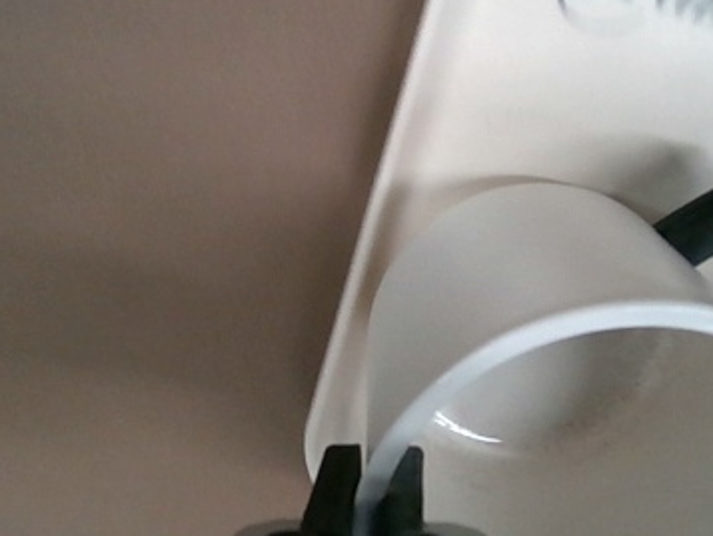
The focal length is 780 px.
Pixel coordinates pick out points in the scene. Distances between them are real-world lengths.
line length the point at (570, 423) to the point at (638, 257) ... 90 mm
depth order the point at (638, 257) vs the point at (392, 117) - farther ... The point at (392, 117)
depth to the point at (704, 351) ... 191 mm
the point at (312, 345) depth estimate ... 228 mm
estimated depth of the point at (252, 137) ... 205 mm
